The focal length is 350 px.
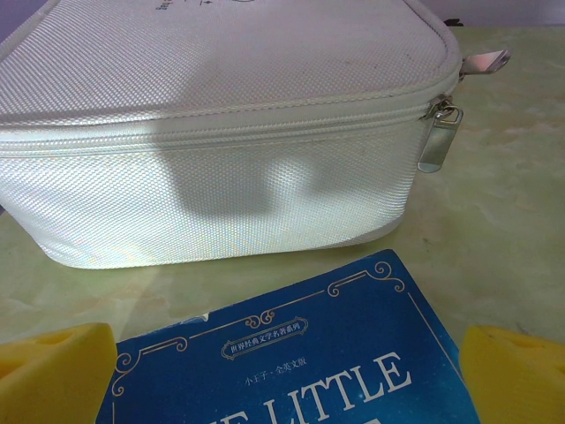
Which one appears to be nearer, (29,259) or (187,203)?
(187,203)

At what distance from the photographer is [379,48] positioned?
5.64 inches

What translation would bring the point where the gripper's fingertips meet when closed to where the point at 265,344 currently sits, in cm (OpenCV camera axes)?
(-0.8, 2.6, 5.1)

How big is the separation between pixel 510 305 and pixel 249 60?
0.168 meters

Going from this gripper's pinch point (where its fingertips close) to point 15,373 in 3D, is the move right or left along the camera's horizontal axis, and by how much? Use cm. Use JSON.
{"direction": "left", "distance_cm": 5.2}

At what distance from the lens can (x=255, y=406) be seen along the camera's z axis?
0.132 metres

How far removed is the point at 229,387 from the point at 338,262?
0.276ft

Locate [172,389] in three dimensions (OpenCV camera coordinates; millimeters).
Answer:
(-44, 71, 138)

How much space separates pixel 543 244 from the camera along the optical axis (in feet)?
0.620

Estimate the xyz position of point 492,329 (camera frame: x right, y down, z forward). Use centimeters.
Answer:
(5.2, 2.9, 8.5)

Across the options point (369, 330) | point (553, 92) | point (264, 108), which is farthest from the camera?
point (553, 92)

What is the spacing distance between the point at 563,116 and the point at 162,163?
0.294 metres

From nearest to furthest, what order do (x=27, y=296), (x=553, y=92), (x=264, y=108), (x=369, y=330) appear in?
(x=264, y=108), (x=369, y=330), (x=27, y=296), (x=553, y=92)

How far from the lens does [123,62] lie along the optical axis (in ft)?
0.493

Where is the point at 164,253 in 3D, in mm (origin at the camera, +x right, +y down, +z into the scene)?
(-62, 22, 182)

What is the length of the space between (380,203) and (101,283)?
0.504 ft

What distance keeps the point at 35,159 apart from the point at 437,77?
15.7cm

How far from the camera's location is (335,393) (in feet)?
0.433

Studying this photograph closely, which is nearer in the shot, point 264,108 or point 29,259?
point 264,108

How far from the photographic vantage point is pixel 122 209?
0.156 m

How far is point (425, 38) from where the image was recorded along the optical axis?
0.146 metres

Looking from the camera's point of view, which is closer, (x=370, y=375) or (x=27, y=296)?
(x=370, y=375)

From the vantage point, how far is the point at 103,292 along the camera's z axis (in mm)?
185

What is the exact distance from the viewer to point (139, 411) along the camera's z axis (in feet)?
0.438

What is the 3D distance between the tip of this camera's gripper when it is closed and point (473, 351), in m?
0.049

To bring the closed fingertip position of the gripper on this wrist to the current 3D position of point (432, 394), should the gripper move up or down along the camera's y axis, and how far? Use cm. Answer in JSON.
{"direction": "down", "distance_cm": 3.8}

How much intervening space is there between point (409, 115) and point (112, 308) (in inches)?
6.64
